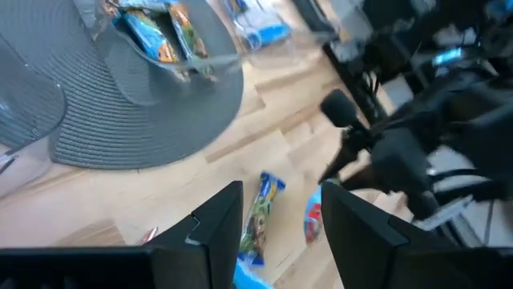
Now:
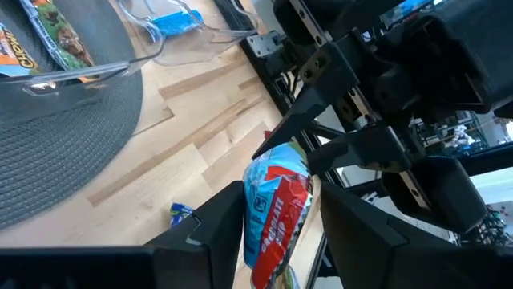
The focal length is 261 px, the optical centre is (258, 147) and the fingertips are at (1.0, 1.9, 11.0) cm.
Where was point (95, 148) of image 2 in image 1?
[210, 123]
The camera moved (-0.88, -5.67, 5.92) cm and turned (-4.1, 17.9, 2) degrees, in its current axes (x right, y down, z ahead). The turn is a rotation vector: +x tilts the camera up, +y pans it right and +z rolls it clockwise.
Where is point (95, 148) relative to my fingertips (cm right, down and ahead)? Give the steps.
Match in image 1: (210, 123)
Lens distortion: small
Without the rotation = (210, 123) rotated by (4.1, -17.9, -2) degrees = (115, 103)
Parallax in y = 103 - 148 = -45 px
Pixels from centre = 103 - 147 = -44 px
Depth = (focal length × move down - pixels from centre × move ahead) / parallax = (261 × (-5.67) - (-44) × 5.92) / (-45) = (-1479.87 - (-260.48)) / (-45) = -1219.39 / (-45) = 27.1 cm
Right of the camera ≈ -17.2 cm
Down from the camera ≈ 0.1 cm
Offset = (right, down, depth) - fingertips = (-17.2, 0.1, 27.1) - (1.0, 1.9, 11.0) = (-18.2, -1.8, 16.1) cm
Between the fingers? no
